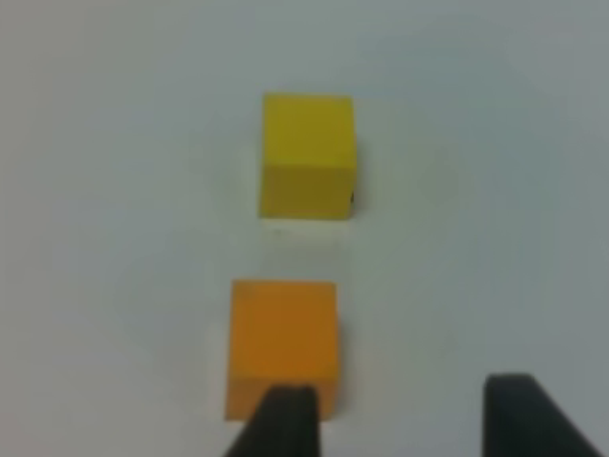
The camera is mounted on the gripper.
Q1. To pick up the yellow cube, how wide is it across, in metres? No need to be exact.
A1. 0.04

